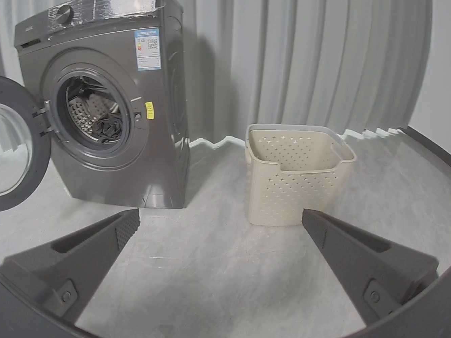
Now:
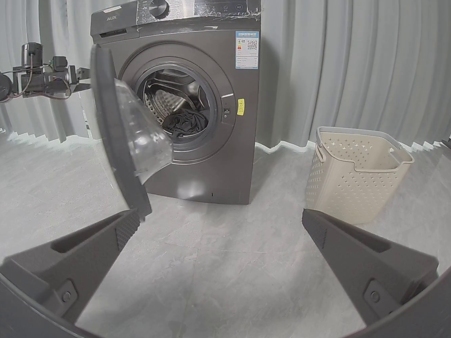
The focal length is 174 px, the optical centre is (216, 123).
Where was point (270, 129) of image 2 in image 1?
[211, 126]
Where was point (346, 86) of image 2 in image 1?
[291, 80]
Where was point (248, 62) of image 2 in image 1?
[150, 62]
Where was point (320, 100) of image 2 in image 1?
[263, 95]
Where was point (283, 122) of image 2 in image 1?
[226, 117]
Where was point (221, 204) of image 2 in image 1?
[157, 209]
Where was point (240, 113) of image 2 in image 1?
[150, 117]
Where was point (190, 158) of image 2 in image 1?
[114, 165]
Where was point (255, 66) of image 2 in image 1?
[158, 66]
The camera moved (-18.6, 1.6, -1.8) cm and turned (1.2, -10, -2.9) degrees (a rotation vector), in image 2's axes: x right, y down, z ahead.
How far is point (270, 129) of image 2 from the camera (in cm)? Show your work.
Match in image 1: (211, 126)
Lens distortion: small
With the camera's turn undone = (211, 126) rotated by (-1.2, 10, 2.9) degrees = (241, 130)
Disparity in x = 241 − 270 = -29 px
Pixels from centre = 241 − 216 = 25 px
Depth = (focal length × move right − pixels from centre × move ahead) ÷ disparity = (174 × (-18.6) − 25 × (-1.8)) ÷ (-29) = (-3236.4 − (-45)) ÷ (-29) = -3191.4 ÷ (-29) = 110.0 cm
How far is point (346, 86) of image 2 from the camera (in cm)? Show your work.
Match in image 1: (291, 80)
Lens distortion: too large to triangulate
Depth by eye ≈ 94.8 cm
